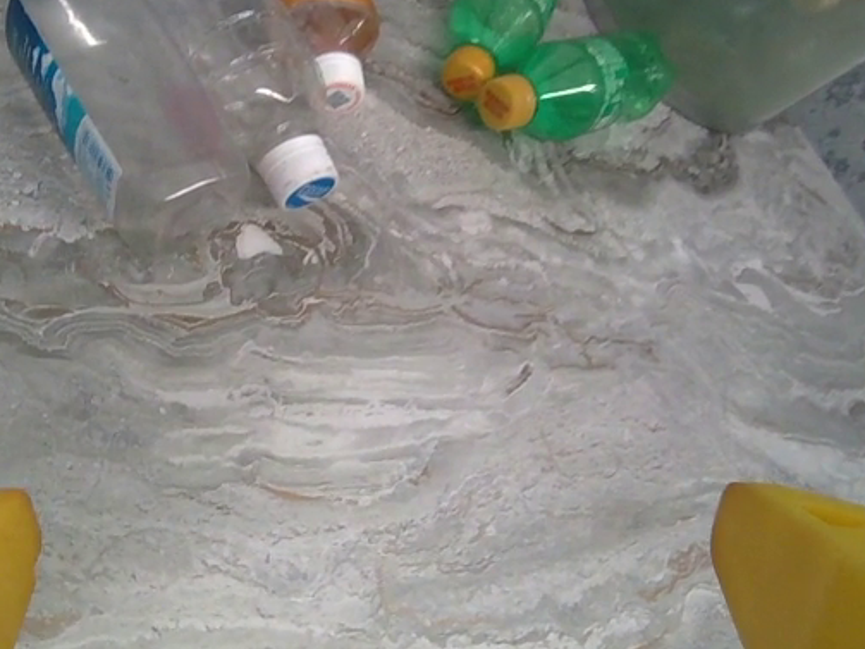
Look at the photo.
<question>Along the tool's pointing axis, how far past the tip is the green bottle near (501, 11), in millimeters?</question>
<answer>367 millimeters ahead.</answer>
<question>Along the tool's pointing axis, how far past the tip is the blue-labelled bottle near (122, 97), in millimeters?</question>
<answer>186 millimeters ahead.</answer>
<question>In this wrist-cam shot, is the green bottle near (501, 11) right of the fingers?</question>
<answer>Yes</answer>
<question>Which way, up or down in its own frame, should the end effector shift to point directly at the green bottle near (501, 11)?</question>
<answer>Move the gripper up.</answer>
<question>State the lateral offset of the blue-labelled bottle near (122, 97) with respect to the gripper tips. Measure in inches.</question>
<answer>Something like 3.7 inches to the left.</answer>
